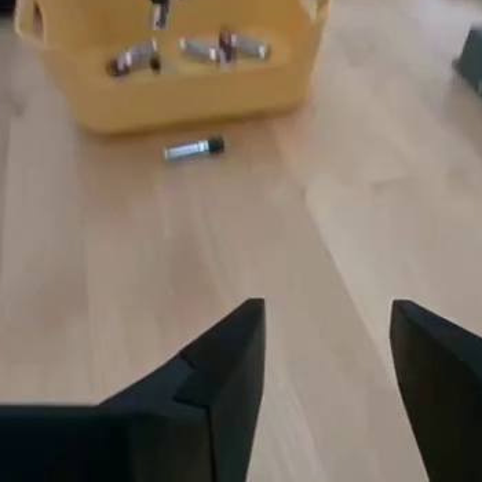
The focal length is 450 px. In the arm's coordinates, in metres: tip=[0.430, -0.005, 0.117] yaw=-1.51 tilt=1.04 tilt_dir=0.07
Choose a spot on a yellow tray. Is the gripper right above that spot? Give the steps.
Yellow tray: at (80, 22)
Spot straight below the gripper: (316, 443)
Error right in the image ≈ -0.180 m
Error up in the image ≈ 0.299 m
Image right, in the arm's axes = (cos(yaw), sin(yaw)) = (cos(-1.51), sin(-1.51)) = (0.061, -0.998)
Image up, in the arm's axes = (-sin(yaw), cos(yaw)) = (0.998, 0.061)
Move = error right × image right + error up × image up = -0.180 × (0.061, -0.998) + 0.299 × (0.998, 0.061) = (0.287, 0.198) m
New position = tip + move = (0.430, -0.005) + (0.287, 0.198) = (0.717, 0.193) m
Length of the move = √(0.287² + 0.198²) = 0.349 m
Lined up (within 0.02 m)? 0.349 ≥ 0.02, so no
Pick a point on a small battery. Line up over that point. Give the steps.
Small battery: at (211, 146)
Spot straight below the gripper: (316, 443)
Error right in the image ≈ -0.068 m
Error up in the image ≈ 0.192 m
Image right, in the arm's axes = (cos(yaw), sin(yaw)) = (cos(-1.51), sin(-1.51)) = (0.061, -0.998)
Image up, in the arm's axes = (-sin(yaw), cos(yaw)) = (0.998, 0.061)
Move = error right × image right + error up × image up = -0.068 × (0.061, -0.998) + 0.192 × (0.998, 0.061) = (0.187, 0.080) m
New position = tip + move = (0.430, -0.005) + (0.187, 0.080) = (0.617, 0.075) m
Length of the move = √(0.187² + 0.080²) = 0.203 m
Lined up already (within 0.02 m)? 0.203 ≥ 0.02, so no
